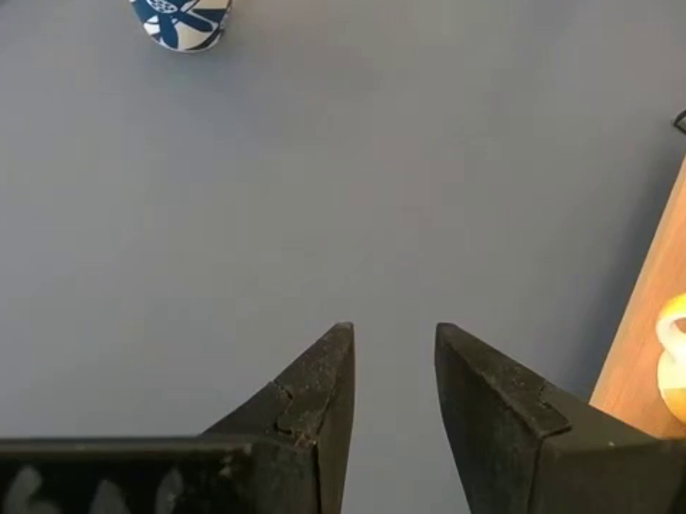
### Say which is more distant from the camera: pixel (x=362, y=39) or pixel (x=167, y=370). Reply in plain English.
Between pixel (x=362, y=39) and pixel (x=167, y=370), the one lying at greater depth is pixel (x=362, y=39).

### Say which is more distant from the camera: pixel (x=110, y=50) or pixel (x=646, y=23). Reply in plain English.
Between pixel (x=110, y=50) and pixel (x=646, y=23), the one lying at greater depth is pixel (x=646, y=23).

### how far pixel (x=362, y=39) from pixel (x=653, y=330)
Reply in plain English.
Pixel (x=362, y=39) and pixel (x=653, y=330) sit about 32.0 cm from each other.

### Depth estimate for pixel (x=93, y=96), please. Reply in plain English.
Pixel (x=93, y=96) lies at roughly 33.9 cm from the camera.

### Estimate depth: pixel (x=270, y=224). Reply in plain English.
From where the picture was taken, pixel (x=270, y=224) is about 33.1 cm away.

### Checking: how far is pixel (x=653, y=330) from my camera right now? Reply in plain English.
The camera is separated from pixel (x=653, y=330) by 30.5 cm.

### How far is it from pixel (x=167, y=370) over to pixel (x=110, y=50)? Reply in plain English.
Between pixel (x=167, y=370) and pixel (x=110, y=50), the distance is 24.5 cm.

